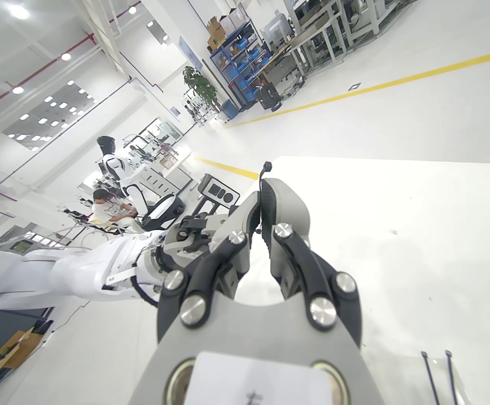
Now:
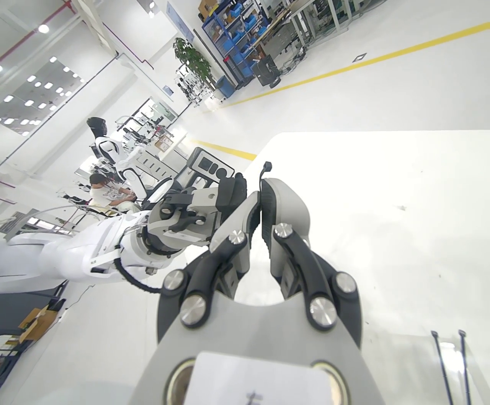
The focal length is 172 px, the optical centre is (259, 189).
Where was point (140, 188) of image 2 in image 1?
[142, 204]
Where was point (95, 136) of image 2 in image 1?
[104, 154]
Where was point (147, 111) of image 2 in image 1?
[154, 129]
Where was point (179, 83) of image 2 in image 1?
[186, 105]
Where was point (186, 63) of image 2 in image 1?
[193, 87]
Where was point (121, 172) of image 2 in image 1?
[124, 188]
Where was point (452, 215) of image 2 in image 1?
[437, 240]
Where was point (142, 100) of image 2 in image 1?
[150, 120]
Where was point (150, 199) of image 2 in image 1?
[151, 215]
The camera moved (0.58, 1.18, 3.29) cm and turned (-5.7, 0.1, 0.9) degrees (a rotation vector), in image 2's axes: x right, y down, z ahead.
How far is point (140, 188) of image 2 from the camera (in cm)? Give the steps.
Match in image 1: (142, 204)
Lens distortion: small
Corrected for the turn = (142, 204) rotated by (5.7, -0.1, -0.9) degrees = (142, 189)
Parallax in x = 142 - 140 = 2 px, too small to triangulate
Estimated depth ≈ 264.5 cm
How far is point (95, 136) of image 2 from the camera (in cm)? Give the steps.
Match in image 1: (104, 154)
Lens distortion: small
Corrected for the turn = (104, 154) rotated by (5.7, -0.1, -0.9) degrees = (99, 138)
Parallax in x = 99 - 95 = 4 px, too small to triangulate
Estimated depth ≈ 219.2 cm
